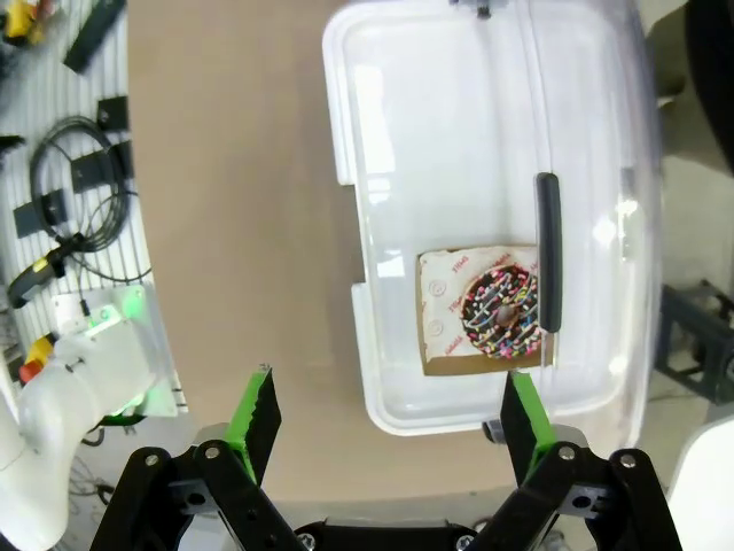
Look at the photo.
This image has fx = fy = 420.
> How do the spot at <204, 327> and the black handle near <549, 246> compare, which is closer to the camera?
The black handle near <549, 246>
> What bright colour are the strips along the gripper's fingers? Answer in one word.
Green
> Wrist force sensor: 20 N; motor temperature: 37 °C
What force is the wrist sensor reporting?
The wrist sensor is reporting a force of 20 N.
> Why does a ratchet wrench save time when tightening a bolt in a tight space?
It turns the bolt in one direction and swings back freely, so it doesn't need to be lifted off and repositioned.
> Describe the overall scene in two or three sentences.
A clear plastic container sits on a brown work surface, with a sprinkled donut on patterned paper and cardboard in view through it. Part of a white robot arm, a coiled dark cable and other equipment are on the left. The two gripper fingers reach in from the bottom of the photo.
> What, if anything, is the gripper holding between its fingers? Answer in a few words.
Nothing, it is open.
